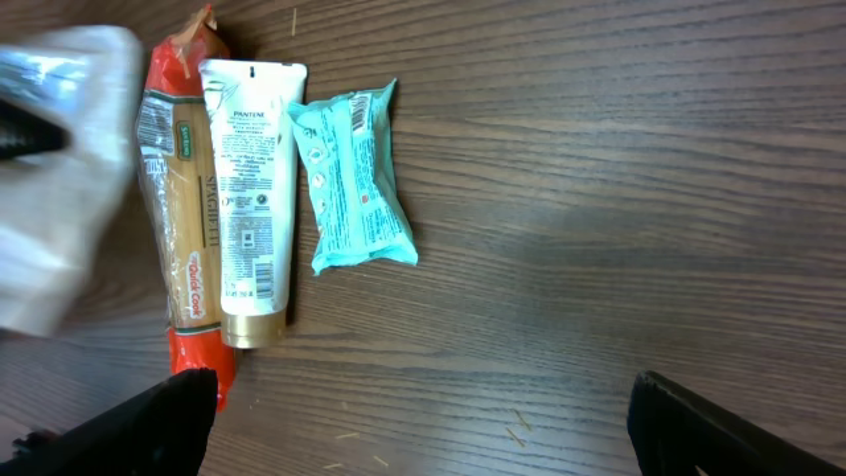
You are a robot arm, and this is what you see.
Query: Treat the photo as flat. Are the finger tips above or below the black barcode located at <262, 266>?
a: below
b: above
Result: a
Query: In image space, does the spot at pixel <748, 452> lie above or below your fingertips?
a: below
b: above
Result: a
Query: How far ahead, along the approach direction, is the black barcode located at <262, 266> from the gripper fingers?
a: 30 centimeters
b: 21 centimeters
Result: b
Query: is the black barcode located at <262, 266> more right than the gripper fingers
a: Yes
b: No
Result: b
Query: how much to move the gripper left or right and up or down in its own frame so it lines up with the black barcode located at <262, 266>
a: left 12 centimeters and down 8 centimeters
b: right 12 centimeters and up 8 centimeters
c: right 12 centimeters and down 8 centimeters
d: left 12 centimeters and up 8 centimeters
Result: a
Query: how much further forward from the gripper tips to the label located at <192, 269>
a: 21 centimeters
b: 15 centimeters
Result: a
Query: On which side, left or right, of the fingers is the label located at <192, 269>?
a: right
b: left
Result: b
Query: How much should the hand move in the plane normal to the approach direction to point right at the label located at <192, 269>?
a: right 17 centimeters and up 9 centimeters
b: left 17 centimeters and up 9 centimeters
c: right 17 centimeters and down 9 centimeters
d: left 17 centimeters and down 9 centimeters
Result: d
